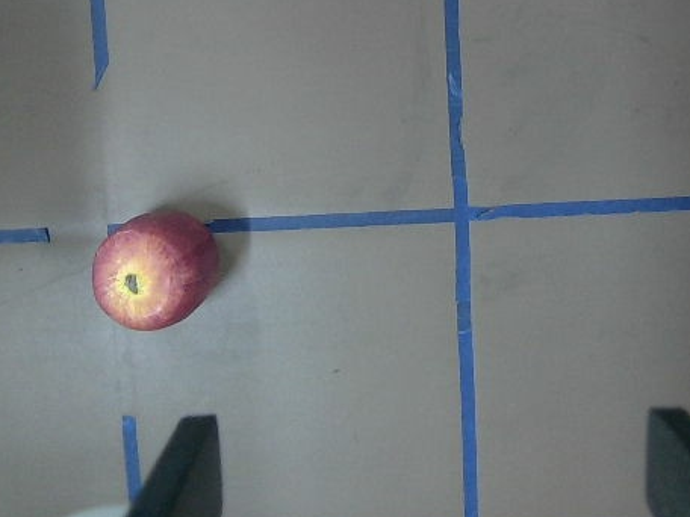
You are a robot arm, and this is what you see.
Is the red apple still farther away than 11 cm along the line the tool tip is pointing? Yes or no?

yes

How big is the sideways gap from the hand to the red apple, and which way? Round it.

15 cm left

